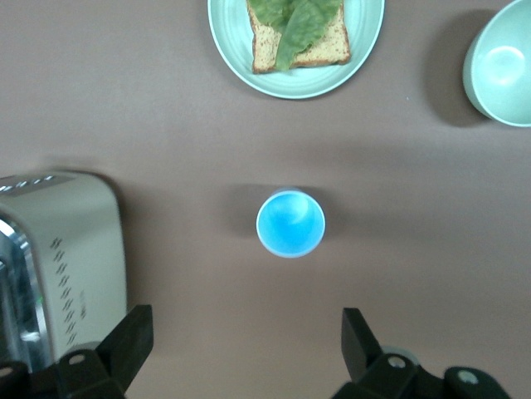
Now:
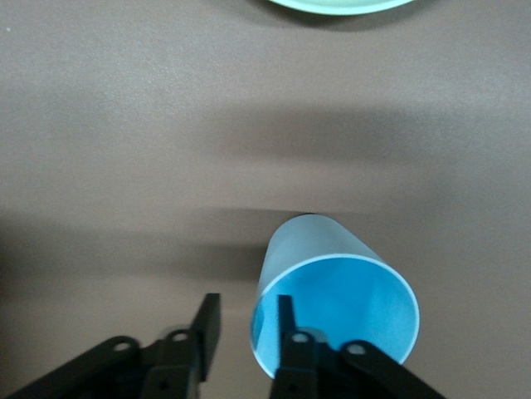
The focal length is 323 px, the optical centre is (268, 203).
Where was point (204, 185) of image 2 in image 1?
[236, 172]
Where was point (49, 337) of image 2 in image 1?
[153, 253]
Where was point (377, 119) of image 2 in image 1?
[319, 140]
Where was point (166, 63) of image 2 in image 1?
[220, 115]
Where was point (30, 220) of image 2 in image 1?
[151, 189]
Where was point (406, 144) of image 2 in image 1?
[334, 151]
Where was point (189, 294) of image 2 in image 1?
[227, 229]
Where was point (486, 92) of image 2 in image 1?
[371, 127]
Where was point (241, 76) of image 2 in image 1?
[254, 121]
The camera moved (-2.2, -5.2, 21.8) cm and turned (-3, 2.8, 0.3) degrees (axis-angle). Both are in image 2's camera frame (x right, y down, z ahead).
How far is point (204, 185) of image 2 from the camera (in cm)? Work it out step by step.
In image 1: (236, 172)
Lens distortion: small
Corrected for the turn = (236, 172) rotated by (3, -2.8, -0.3) degrees = (219, 155)
Disparity in y = 155 - 185 = -30 px
Pixels from centre = 155 - 203 = -48 px
Depth = (focal length * move down - pixels from centre * move ahead) / disparity = (323 * (-5.2) - (-48) * 21.8) / (-30) = (-1679.6 - (-1046.4)) / (-30) = -633.2 / (-30) = 21.1 cm
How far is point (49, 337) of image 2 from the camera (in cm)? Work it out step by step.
In image 1: (153, 253)
Lens distortion: small
Corrected for the turn = (153, 253) rotated by (3, -2.8, -0.3) degrees = (136, 237)
Disparity in y = 237 - 337 = -100 px
Pixels from centre = 237 - 203 = 34 px
Depth = (focal length * move down - pixels from centre * move ahead) / disparity = (323 * (-5.2) - 34 * 21.8) / (-100) = (-1679.6 - 741.2) / (-100) = -2420.8 / (-100) = 24.2 cm
